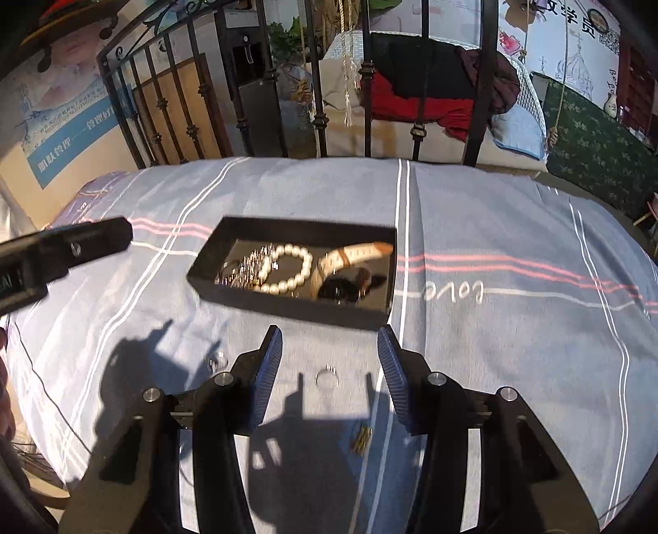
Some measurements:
- Along the camera's viewing axis, how much farther is pixel (441, 116) than pixel (536, 354)? Use a full sentence.
- With pixel (536, 354) set to zero depth, pixel (441, 116) sits at 65.0 cm.
- Which is nearer to the camera, would you say: pixel (503, 224) or pixel (312, 58)? Use a full sentence.
- Between pixel (312, 58) and pixel (503, 224), the nearer to the camera turns out to be pixel (503, 224).
- Depth-wise, pixel (532, 342) or pixel (288, 229): which comes first? Use a full sentence.
- For pixel (532, 342) versus pixel (288, 229), closer to the camera is pixel (532, 342).
- i need the depth for pixel (141, 270)
Use a full sentence.
- Pixel (141, 270) lies at roughly 27.8 cm from the camera.
- What's the distance between pixel (503, 224) and pixel (532, 342)? Use a full sentence.
- Measured point to point, pixel (503, 224) and pixel (532, 342) are 16.4 cm apart.
- How far from pixel (141, 270) is pixel (312, 58)? Use a full sentence.
- Taking depth into account, pixel (312, 58) and pixel (141, 270) are 50.1 cm apart.
